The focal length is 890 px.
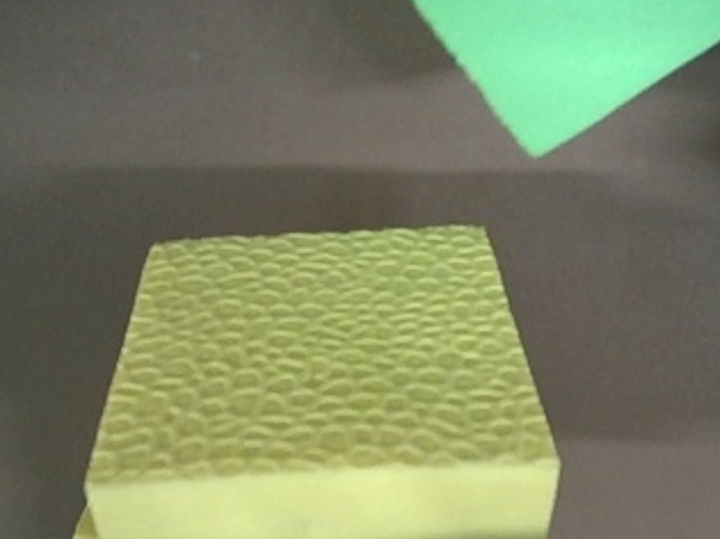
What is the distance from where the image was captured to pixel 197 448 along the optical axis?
0.11 meters

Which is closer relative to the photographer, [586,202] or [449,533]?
[449,533]

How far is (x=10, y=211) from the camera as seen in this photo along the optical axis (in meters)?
0.22

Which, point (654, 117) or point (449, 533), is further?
point (654, 117)

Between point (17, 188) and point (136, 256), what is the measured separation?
32 millimetres

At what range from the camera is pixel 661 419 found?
0.23 meters

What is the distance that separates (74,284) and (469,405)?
0.14 m

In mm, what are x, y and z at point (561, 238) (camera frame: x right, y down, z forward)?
(48, -7, 208)

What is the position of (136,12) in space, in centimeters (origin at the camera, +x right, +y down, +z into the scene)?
(-4.8, -5.5, 19.0)

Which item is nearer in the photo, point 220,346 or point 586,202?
point 220,346

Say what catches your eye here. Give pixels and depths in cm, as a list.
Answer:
- yellow block [318,460]: 10.9 cm

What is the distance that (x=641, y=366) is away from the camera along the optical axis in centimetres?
22.5

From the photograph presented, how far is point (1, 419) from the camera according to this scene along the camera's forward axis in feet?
0.84

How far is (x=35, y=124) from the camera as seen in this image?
0.677 feet

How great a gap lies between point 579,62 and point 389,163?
81 mm

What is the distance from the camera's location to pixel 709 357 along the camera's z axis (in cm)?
22.2

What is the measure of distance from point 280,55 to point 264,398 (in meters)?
0.10

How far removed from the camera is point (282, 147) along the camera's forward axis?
0.20 metres
